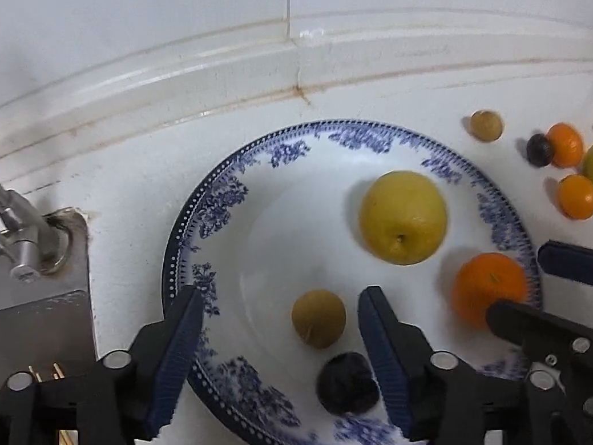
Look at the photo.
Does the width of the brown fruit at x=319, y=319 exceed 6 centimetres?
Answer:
no
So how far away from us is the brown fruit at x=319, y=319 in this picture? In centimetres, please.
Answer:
15.1 centimetres
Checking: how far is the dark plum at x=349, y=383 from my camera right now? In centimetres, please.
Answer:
13.2 centimetres
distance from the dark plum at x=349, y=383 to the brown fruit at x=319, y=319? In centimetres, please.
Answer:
3.2 centimetres
